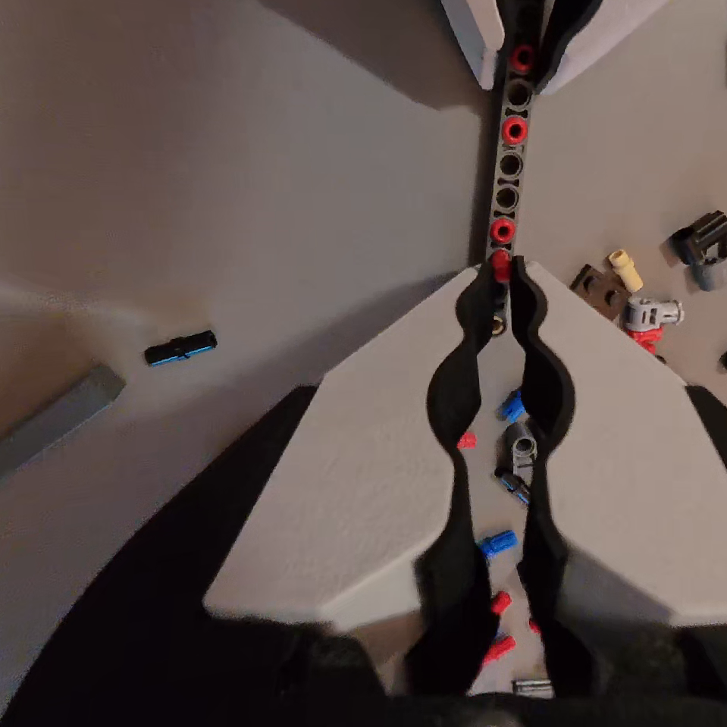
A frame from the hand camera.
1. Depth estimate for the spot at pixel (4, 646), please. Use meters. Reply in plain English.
The estimated depth of the spot at pixel (4, 646) from the camera is 0.213 m.
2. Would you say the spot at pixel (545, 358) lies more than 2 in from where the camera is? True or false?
true
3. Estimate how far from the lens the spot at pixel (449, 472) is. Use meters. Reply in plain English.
From the viewpoint of this photo, the spot at pixel (449, 472) is 0.079 m away.
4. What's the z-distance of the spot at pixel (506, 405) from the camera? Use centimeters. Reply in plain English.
Looking through the camera, the spot at pixel (506, 405) is about 17.4 cm away.
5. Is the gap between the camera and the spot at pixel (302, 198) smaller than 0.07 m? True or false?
false
